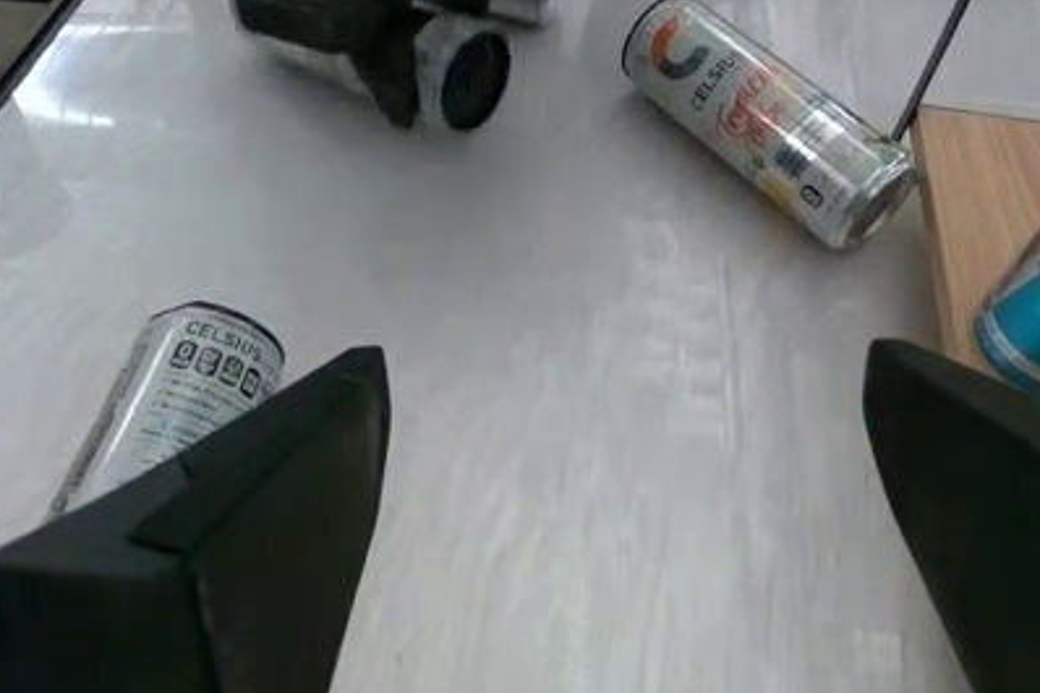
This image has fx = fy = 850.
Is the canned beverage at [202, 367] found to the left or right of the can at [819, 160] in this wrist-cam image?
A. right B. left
B. left

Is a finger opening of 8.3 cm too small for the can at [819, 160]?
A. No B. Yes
A. No

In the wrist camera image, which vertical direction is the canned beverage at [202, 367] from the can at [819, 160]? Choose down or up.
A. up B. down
B. down

